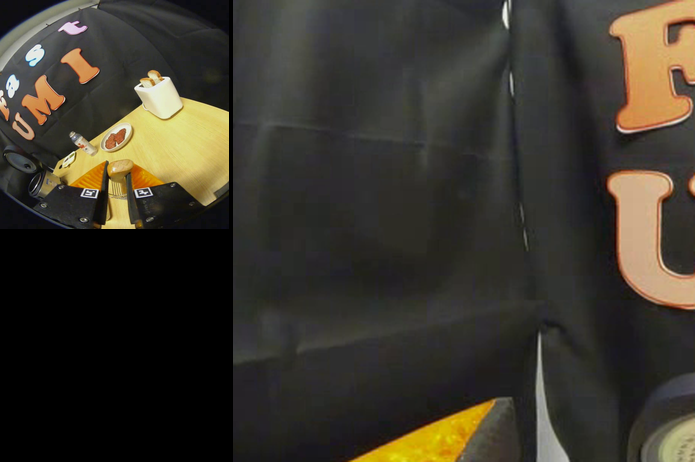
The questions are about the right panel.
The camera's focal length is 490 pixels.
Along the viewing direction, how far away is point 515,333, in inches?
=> 43.2in
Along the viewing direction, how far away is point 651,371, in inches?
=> 37.4in
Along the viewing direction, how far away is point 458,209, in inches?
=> 40.6in
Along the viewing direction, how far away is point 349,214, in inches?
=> 33.1in
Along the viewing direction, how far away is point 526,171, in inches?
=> 45.9in
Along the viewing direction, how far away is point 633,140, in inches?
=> 37.3in
